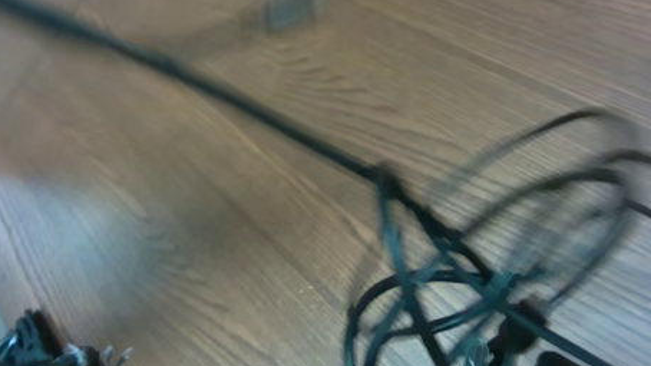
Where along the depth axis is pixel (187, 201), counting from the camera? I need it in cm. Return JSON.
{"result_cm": 58.5}
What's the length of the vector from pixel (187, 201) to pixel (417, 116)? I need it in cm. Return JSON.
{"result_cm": 30.1}
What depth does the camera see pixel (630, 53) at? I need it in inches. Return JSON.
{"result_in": 16.7}
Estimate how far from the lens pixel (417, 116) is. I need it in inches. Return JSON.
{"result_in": 19.4}
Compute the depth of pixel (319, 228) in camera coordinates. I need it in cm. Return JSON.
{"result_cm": 49.5}
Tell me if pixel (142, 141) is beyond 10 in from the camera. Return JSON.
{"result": true}
